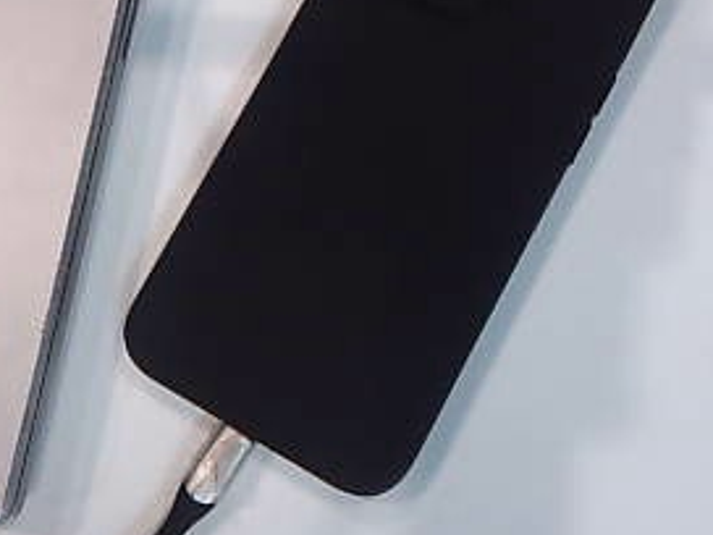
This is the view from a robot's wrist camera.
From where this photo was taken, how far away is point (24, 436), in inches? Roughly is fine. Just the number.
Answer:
12
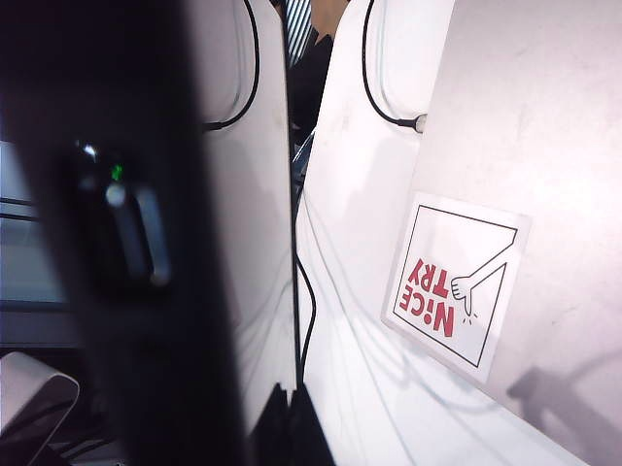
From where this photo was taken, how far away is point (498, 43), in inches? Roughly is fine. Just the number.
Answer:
10
